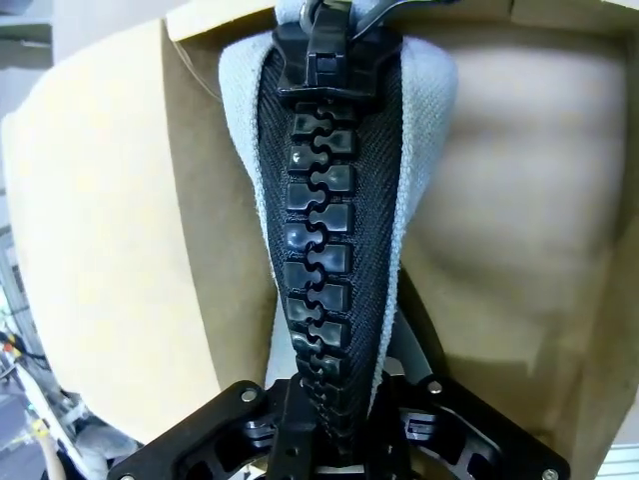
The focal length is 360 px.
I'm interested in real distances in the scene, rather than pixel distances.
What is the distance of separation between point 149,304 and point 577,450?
23.5 cm

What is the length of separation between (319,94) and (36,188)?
19.8 centimetres

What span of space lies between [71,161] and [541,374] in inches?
11.10

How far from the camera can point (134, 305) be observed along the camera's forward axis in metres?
0.16

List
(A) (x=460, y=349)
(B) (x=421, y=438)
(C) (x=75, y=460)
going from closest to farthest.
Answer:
(B) (x=421, y=438) < (A) (x=460, y=349) < (C) (x=75, y=460)

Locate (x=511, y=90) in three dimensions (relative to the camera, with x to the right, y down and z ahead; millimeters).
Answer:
(89, -72, 142)

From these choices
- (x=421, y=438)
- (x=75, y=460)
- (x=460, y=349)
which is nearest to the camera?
(x=421, y=438)

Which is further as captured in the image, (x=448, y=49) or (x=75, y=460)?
(x=75, y=460)

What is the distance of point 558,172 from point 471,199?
46 mm

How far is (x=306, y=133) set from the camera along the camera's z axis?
71 millimetres

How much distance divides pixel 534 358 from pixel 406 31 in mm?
188

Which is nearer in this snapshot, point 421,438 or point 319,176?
point 319,176

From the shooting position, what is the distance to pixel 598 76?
0.12m

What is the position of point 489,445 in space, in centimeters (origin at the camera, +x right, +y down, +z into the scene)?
(4.3, 5.0, 7.6)

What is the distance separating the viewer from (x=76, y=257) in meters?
0.17

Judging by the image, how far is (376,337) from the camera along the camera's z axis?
0.08 metres

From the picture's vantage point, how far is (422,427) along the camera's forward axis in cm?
9.5

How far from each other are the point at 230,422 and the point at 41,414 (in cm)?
204.2

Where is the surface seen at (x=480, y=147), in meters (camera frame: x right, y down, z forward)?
(0.076, -0.047, 0.158)

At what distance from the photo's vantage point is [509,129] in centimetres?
14.9

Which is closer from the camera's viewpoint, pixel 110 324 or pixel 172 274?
pixel 172 274

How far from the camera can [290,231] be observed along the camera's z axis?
0.07 meters

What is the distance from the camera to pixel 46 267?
0.622 ft
